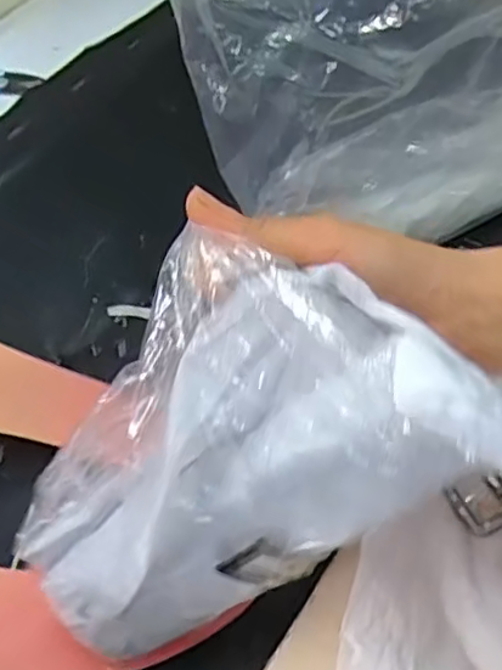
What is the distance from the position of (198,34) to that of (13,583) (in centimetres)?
30.0

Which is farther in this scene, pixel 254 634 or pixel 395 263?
pixel 254 634

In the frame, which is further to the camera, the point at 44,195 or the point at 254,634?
the point at 44,195

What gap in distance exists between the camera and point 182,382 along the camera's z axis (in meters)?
0.272

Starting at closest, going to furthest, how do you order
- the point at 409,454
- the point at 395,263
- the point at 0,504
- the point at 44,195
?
1. the point at 409,454
2. the point at 395,263
3. the point at 0,504
4. the point at 44,195

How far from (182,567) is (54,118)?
386mm

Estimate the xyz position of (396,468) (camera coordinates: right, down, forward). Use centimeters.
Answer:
(5.3, 4.8, 25.2)

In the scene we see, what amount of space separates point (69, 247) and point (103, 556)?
0.275 metres

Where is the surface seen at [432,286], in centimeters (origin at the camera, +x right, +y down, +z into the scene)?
(7.2, -1.9, 27.5)

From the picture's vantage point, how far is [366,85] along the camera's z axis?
0.390 metres

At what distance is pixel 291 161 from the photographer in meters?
0.459

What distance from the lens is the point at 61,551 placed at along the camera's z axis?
12.97 inches

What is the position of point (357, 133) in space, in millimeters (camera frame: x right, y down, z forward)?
(67, -126, 433)

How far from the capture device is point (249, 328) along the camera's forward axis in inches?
9.99

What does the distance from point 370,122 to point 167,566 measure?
27.9cm

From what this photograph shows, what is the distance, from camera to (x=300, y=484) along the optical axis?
0.894 ft

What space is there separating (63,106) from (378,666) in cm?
46.8

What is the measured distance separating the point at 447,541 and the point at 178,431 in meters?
0.151

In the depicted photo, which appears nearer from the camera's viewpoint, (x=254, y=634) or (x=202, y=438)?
(x=202, y=438)

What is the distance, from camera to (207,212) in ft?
0.870

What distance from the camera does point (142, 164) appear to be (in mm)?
565

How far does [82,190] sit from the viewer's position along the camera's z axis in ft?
1.787

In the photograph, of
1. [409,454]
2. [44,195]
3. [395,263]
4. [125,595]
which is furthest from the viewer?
[44,195]
